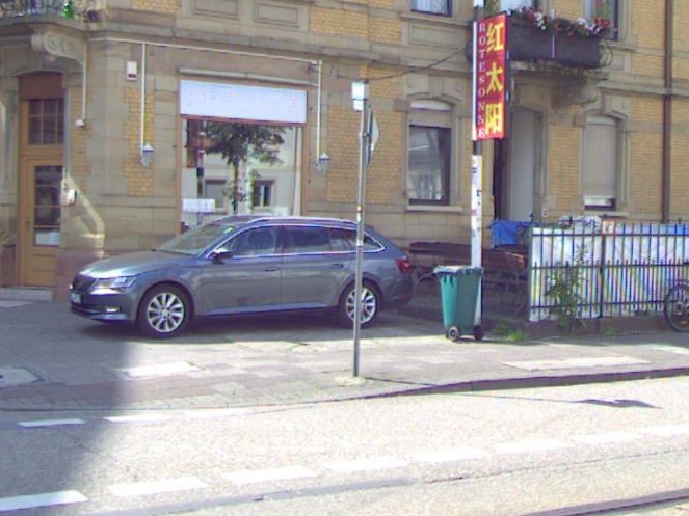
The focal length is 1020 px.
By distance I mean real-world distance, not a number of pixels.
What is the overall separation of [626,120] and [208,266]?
13.2 metres

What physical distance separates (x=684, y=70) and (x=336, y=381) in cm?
1697

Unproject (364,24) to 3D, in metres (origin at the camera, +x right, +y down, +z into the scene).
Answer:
(0.36, -4.30, 19.45)

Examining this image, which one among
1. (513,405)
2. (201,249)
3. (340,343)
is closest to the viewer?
(513,405)

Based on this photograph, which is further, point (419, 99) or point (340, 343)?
point (419, 99)

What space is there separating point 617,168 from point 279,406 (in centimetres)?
1636

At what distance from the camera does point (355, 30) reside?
62.9ft

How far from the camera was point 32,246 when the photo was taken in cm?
1789

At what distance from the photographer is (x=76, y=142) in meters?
16.9

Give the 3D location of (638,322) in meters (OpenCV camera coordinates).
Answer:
(4.27, 0.89, 14.97)

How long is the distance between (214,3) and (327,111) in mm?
2864

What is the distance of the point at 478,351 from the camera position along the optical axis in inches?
457

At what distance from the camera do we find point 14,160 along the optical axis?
17.9m

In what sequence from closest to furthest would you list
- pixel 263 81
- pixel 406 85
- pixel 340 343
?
pixel 340 343
pixel 263 81
pixel 406 85

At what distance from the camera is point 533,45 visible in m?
20.3

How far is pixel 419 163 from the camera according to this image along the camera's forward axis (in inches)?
899

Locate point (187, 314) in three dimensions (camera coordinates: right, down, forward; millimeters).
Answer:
(-2190, 751, 14222)

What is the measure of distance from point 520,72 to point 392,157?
12.1ft

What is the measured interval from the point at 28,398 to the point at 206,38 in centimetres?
1003

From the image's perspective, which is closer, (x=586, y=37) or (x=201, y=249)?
(x=201, y=249)

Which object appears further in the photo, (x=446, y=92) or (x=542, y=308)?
(x=446, y=92)

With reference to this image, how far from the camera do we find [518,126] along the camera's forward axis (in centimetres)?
2240

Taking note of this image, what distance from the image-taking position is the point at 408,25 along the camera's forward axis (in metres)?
19.9
